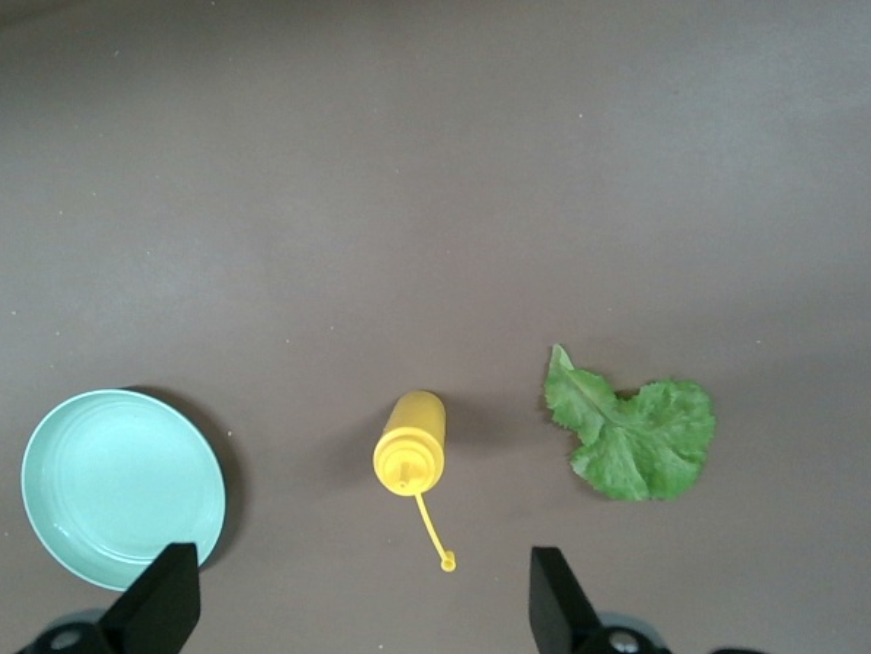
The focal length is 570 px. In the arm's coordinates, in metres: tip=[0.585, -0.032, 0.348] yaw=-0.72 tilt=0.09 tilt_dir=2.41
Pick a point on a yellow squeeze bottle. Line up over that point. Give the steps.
Yellow squeeze bottle: pixel (411, 446)
Spot straight below the gripper: (427, 375)
Gap right in the picture ≈ -0.003 m
Gap up in the picture ≈ -0.024 m
Picture right, in the arm's axes = (cos(yaw), sin(yaw)) = (cos(-0.72), sin(-0.72)) = (0.752, -0.659)
Picture up, in the arm's axes = (-sin(yaw), cos(yaw)) = (0.659, 0.752)
Move = gap right × picture right + gap up × picture up = -0.003 × (0.752, -0.659) + (-0.024) × (0.659, 0.752) = (-0.018, -0.016) m
New position = tip + move = (0.585, -0.032) + (-0.018, -0.016) = (0.567, -0.048) m
Distance to move = √((-0.018)² + (-0.016)²) = 0.024 m
Lined up before the move (within 0.02 m)? 0.024 ≥ 0.02, so no
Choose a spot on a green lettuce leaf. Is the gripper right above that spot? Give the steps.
Green lettuce leaf: pixel (645, 442)
Spot straight below the gripper: (427, 375)
Gap right in the picture ≈ 0.191 m
Gap up in the picture ≈ -0.059 m
Picture right, in the arm's axes = (cos(yaw), sin(yaw)) = (cos(-0.72), sin(-0.72)) = (0.752, -0.659)
Picture up, in the arm's axes = (-sin(yaw), cos(yaw)) = (0.659, 0.752)
Move = gap right × picture right + gap up × picture up = 0.191 × (0.752, -0.659) + (-0.059) × (0.659, 0.752) = (0.105, -0.170) m
New position = tip + move = (0.585, -0.032) + (0.105, -0.170) = (0.690, -0.202) m
Distance to move = √(0.105² + (-0.170)²) = 0.200 m
Lined up (within 0.02 m)? 0.200 ≥ 0.02, so no
